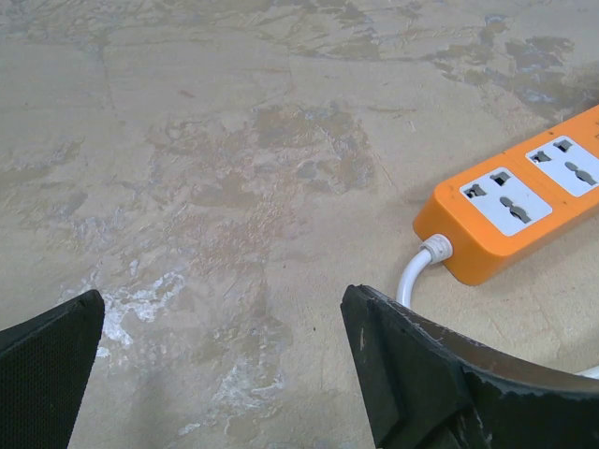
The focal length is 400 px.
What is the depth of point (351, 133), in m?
0.269
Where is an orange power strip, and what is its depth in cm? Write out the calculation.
Location: (514, 201)
Edge pixels: (514, 147), (566, 230)
Size in the image = √((566 - 514)² + (230 - 147)²) = 98 px
Physical size ≈ 5.2 cm
Distance = focal length · physical size / size in the image = 400 · 5.2 / 98 = 21.2 cm
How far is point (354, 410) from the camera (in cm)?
17.7
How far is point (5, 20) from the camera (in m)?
0.338
